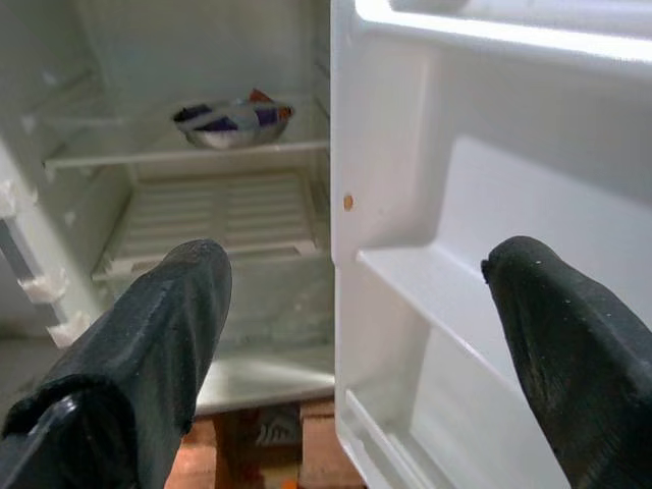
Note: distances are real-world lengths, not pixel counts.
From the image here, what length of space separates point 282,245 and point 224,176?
26.8 cm

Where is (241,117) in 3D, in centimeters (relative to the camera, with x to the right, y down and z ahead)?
(-10.8, -15.8, 53.1)

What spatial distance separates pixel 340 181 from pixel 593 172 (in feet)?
0.583

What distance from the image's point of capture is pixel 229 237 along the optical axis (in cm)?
62.7

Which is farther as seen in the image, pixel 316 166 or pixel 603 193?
pixel 316 166

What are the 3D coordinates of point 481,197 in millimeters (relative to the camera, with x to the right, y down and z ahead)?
(120, -32, 313)

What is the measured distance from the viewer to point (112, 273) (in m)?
0.590

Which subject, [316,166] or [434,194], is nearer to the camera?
[434,194]

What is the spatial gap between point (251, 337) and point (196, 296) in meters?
0.675

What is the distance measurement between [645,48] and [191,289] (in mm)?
178

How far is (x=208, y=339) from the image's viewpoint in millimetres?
85

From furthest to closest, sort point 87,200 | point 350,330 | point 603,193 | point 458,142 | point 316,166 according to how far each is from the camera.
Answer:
point 316,166 > point 87,200 > point 350,330 > point 458,142 > point 603,193

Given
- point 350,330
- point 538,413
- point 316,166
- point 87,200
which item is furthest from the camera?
point 316,166

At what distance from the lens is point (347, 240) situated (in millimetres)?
372

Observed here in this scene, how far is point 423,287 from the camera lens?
0.334 m

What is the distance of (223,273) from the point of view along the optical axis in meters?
0.097

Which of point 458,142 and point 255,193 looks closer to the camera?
point 458,142

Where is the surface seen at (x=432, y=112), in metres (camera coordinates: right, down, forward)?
(0.085, -0.100, 0.323)

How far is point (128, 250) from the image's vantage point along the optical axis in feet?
2.010

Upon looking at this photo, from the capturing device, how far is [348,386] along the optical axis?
19.55 inches

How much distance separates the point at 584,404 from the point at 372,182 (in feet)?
0.954

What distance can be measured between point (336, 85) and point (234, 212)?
0.430 meters

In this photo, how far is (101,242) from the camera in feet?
2.040
